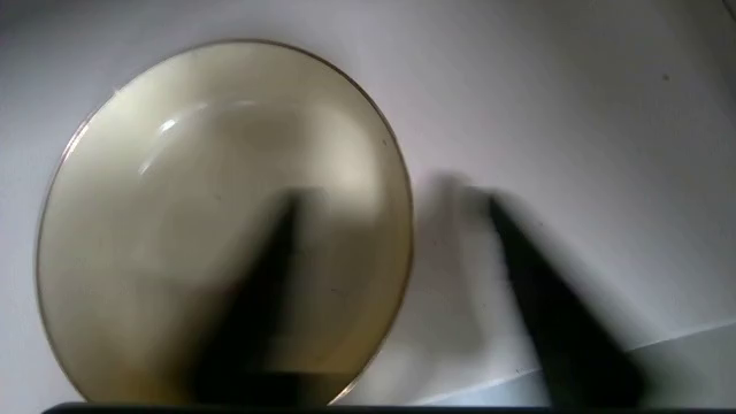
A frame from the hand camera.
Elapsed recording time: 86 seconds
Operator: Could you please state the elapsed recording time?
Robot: The elapsed recording time is 86 seconds.
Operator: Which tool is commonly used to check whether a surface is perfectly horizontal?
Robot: A spirit level.
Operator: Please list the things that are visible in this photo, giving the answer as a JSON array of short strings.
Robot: ["round cream-coloured dish with a thin dark rim", "pale surface", "blurred dark gripper fingers"]
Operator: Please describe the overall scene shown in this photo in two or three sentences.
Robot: A round, cream-coloured dish with a thin dark rim rests on a pale, whitish surface. Two dark, blurred shapes, which appear to be the fingers of a gripper, extend upward from the bottom of the view. Soft shadows fall across the surface, and a few small dark specks are visible on it.
Operator: Are the camera and the surface at 40,184 more than 300 millimetres apart? Write 1 for yes and 0 for no.
Robot: 0
